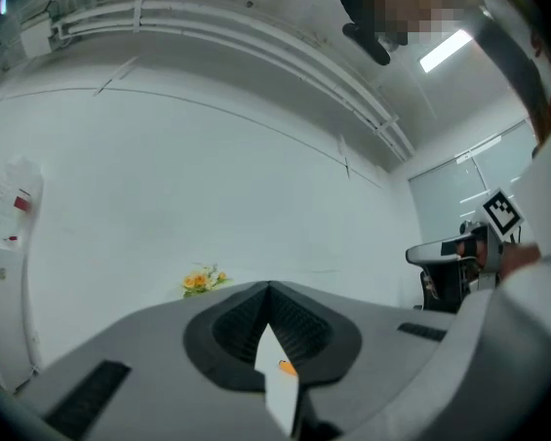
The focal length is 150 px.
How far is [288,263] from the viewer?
0.796m

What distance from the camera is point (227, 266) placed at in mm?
635

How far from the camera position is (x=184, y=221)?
1.897 feet

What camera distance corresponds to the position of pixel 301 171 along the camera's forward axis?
1008 millimetres

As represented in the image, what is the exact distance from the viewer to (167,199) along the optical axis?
1.816 ft

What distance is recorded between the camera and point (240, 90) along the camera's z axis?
929mm

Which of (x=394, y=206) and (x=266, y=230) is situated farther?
(x=394, y=206)

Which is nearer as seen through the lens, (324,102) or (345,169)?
(345,169)

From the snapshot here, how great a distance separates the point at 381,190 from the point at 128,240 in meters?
2.401

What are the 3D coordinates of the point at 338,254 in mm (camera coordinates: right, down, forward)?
(452, 242, 1009)

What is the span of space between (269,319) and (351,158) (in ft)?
5.850

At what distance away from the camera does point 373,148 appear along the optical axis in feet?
6.573

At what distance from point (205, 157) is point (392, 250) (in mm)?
2048

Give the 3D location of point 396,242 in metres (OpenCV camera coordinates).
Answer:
(1.543, 0.297, 1.610)

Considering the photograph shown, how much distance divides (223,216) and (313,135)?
3.749 ft

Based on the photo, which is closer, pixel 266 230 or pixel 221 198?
pixel 221 198

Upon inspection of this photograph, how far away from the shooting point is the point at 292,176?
3.118 ft

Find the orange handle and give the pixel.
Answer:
[288, 369]
